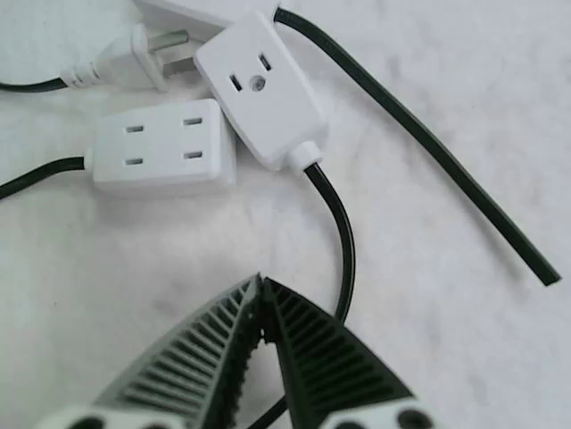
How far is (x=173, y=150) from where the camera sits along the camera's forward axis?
0.445ft

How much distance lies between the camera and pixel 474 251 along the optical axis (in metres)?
0.134

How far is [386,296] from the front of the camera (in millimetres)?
136

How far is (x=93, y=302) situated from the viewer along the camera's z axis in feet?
0.510

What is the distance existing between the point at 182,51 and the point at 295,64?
62 mm

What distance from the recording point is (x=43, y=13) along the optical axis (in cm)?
19.0

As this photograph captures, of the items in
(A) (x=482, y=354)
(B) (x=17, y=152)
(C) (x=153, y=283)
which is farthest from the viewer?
(B) (x=17, y=152)

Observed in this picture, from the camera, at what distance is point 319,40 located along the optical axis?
0.155m

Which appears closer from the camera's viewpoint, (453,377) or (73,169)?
(453,377)

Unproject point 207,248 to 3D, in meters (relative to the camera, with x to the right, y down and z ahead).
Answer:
(-0.029, 0.012, 0.151)

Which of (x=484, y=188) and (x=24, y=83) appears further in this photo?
(x=24, y=83)

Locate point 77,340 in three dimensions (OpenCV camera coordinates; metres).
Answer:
(-0.079, 0.048, 0.154)

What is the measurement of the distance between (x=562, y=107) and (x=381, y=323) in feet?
0.314

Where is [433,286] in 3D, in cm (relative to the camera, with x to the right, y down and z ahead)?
(4.9, 2.3, 13.4)

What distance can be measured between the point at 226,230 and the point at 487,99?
10.4cm

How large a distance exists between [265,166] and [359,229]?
0.040 meters

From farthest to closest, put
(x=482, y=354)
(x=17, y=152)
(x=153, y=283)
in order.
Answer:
(x=17, y=152), (x=153, y=283), (x=482, y=354)

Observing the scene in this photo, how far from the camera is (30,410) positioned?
5.99 inches

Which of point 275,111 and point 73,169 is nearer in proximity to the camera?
point 275,111

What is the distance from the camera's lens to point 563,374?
12.2 centimetres

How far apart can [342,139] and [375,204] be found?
0.089 ft

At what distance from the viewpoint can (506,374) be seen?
0.125m
